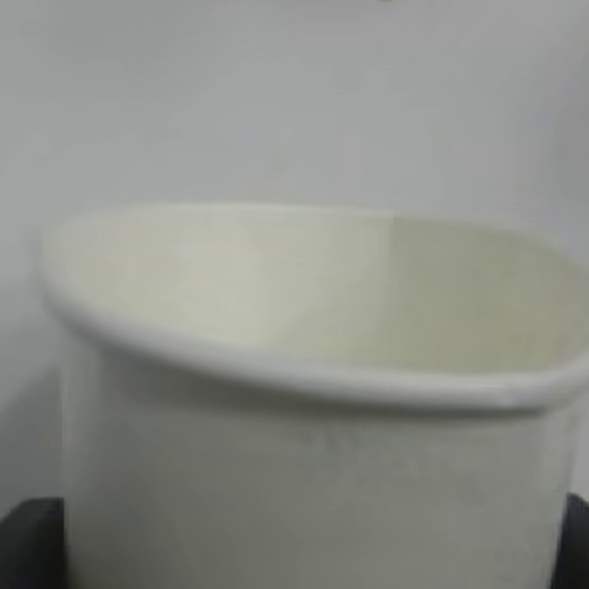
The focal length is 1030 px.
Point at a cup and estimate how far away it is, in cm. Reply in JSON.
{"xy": [322, 402], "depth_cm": 8.2}
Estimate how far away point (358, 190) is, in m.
0.187
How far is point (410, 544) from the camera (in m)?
0.088
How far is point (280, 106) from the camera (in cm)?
18.9
